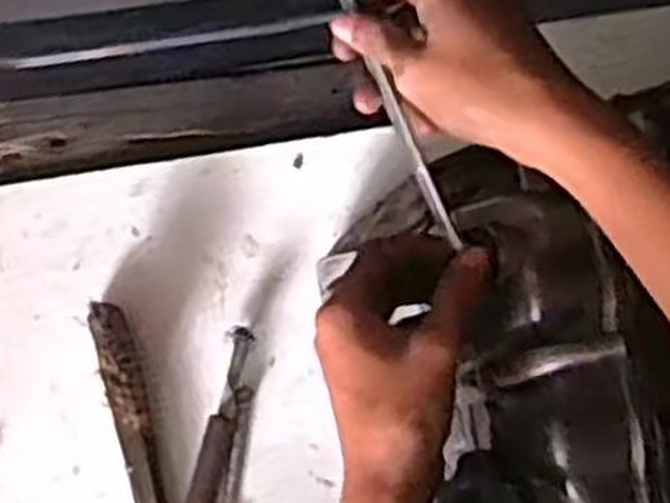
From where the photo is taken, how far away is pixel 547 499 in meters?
0.479

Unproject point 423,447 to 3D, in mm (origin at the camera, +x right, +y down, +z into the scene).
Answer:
(39, 86, 461)

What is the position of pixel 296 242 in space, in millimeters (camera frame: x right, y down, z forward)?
(-30, -7, 823)

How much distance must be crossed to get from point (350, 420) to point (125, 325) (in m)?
0.366

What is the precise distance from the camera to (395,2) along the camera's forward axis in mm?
489

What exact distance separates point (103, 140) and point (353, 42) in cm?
43.4

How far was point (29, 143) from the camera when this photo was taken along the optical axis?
2.842ft

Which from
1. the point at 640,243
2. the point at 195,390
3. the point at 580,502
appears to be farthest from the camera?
the point at 195,390

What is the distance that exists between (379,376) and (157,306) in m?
0.373

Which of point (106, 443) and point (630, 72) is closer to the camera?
point (106, 443)

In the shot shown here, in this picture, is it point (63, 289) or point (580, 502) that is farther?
point (63, 289)

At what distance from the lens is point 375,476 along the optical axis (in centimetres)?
45.4

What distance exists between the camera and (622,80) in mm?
1017

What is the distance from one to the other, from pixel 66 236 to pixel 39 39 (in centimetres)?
15.3

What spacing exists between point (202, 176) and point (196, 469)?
23.8cm

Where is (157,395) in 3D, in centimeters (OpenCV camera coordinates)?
(-13.2, 10.7, 77.8)

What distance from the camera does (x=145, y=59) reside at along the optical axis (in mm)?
839

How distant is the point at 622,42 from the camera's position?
1.010 m

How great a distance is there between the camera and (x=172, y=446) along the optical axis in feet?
2.516

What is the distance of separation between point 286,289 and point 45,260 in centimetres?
19.3

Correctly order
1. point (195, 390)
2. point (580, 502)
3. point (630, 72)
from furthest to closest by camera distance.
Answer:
point (630, 72) > point (195, 390) > point (580, 502)

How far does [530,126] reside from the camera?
1.411ft

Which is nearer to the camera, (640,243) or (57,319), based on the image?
(640,243)
